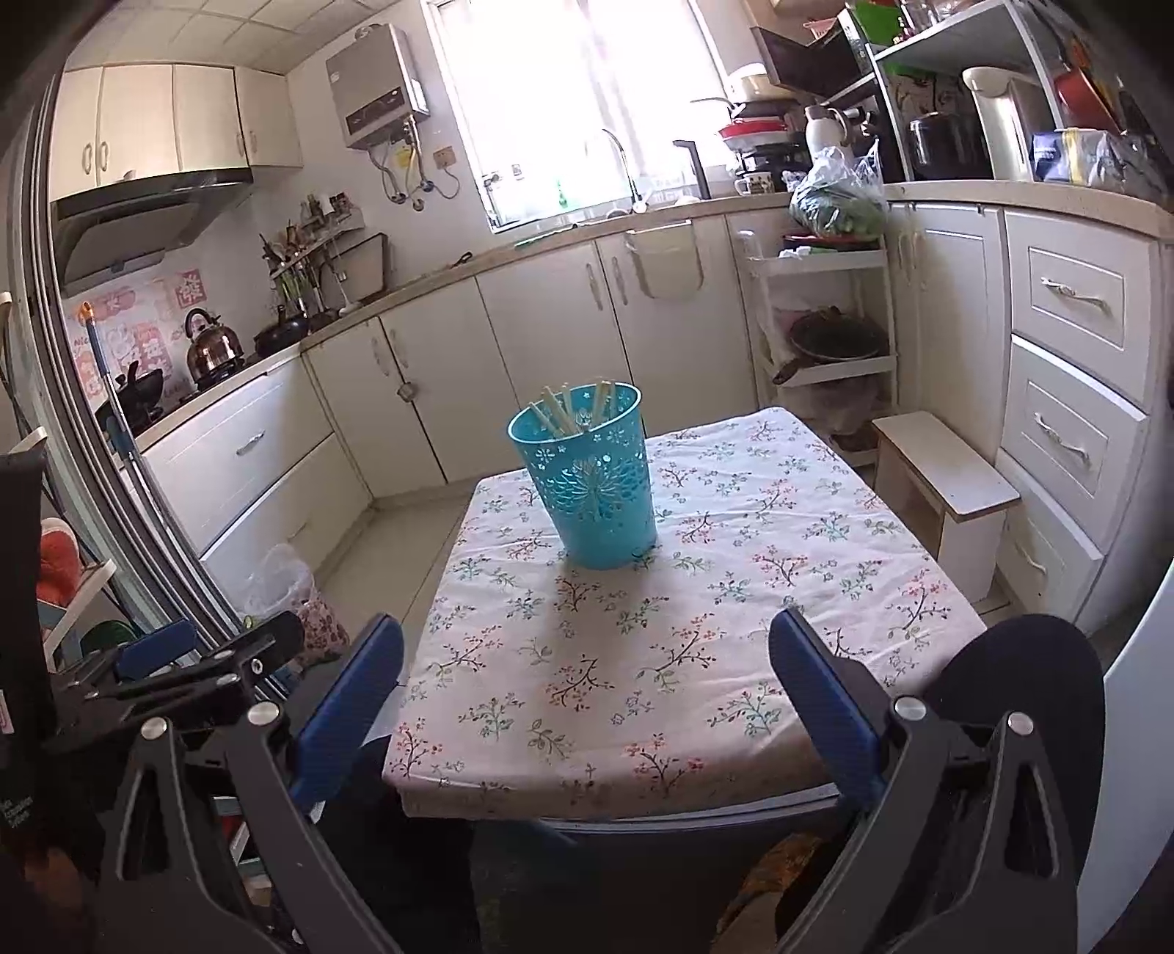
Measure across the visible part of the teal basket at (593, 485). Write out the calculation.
Physical size ≈ 10.4 cm
Opposite edges: (540, 496), (647, 467)
Apparent size = √((647 − 540)² + (496 − 467)²) = 111 px
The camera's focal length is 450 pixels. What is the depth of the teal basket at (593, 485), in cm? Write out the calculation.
Depth = focal length × physical size / apparent size = 450 × 10.4 / 111 = 42.2 cm
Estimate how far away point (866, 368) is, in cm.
95.3
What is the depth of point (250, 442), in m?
1.108
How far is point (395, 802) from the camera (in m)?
0.311
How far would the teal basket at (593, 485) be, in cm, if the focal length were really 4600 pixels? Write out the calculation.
Depth = focal length × physical size / apparent size = 4600 × 10.4 / 111 = 431.0 cm
